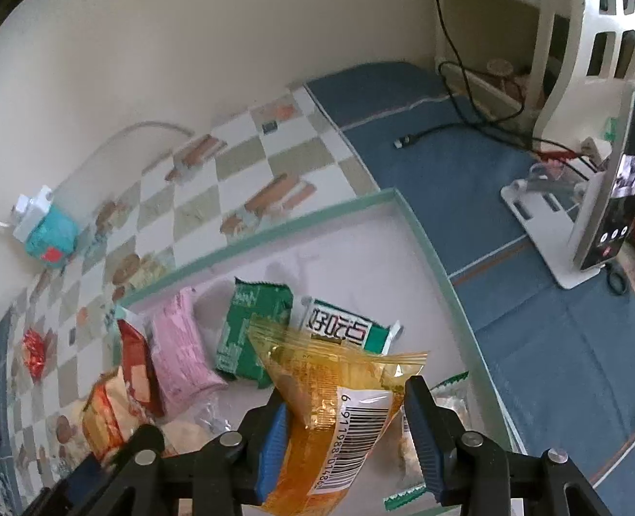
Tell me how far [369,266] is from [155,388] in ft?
0.65

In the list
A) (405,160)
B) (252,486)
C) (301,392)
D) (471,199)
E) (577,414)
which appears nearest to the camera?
(252,486)

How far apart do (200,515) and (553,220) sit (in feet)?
1.03

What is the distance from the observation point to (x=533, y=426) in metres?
0.14

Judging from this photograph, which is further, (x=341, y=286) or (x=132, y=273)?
(x=132, y=273)

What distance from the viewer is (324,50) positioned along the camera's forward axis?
394 mm

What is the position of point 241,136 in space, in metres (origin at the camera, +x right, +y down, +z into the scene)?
(-0.107, -0.171, 0.381)

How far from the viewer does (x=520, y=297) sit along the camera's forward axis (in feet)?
0.63

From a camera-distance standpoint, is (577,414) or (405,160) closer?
(577,414)

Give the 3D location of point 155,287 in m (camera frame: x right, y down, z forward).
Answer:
(-0.156, 0.022, 0.255)

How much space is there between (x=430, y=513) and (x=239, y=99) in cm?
54.4

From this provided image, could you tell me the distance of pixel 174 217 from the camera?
0.34 metres

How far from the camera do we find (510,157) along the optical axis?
26.2cm

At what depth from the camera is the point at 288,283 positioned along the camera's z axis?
0.24 metres

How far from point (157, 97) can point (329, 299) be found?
1.327 feet

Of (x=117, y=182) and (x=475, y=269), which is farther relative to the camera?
(x=117, y=182)

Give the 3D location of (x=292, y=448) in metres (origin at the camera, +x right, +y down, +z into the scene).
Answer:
(-0.010, 0.066, 0.089)

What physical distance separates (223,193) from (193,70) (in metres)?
0.23

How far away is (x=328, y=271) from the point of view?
0.24 m

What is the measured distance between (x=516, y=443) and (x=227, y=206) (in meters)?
0.34

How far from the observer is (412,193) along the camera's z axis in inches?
10.39

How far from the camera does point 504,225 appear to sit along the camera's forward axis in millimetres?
225

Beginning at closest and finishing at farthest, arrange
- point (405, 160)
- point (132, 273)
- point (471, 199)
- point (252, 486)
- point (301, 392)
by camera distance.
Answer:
point (252, 486), point (301, 392), point (471, 199), point (405, 160), point (132, 273)
